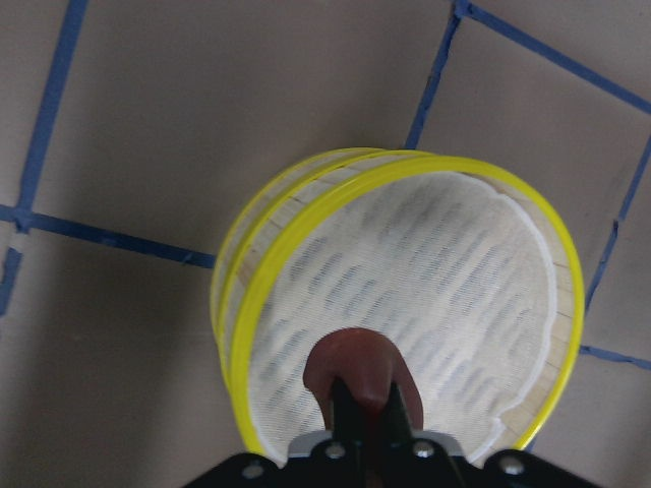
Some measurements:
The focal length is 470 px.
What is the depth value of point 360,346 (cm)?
17.5cm.
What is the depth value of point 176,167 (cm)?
32.0cm.
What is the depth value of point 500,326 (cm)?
32.4cm.
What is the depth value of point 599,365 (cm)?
49.0cm.
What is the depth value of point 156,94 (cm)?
30.8cm.
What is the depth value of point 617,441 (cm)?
52.6cm.
